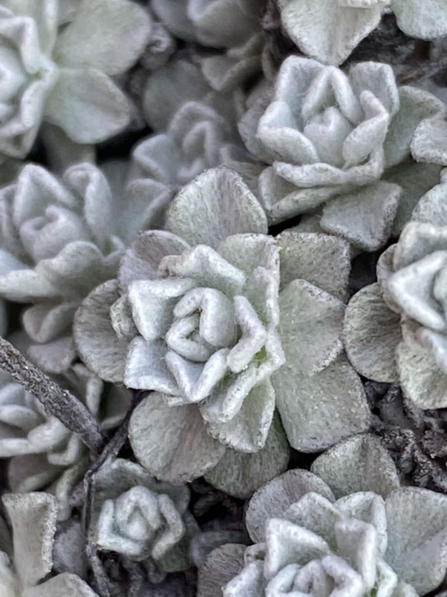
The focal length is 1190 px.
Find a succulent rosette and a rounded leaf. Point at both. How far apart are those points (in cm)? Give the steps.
Succulent rosette: pixel (226, 337), depth ≈ 7.4 cm
Rounded leaf: pixel (101, 333), depth ≈ 8.1 cm
Difference in the image plane ≈ 0.8 cm
Depth difference = 8.1 - 7.4 = 0.7 cm
Straight-line distance = √(difference in the image plane² + depth difference²) = √(0.8² + 0.7²) = 1.1 cm
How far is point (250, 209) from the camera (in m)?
0.077
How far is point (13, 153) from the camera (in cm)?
9.3
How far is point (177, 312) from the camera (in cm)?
7.3
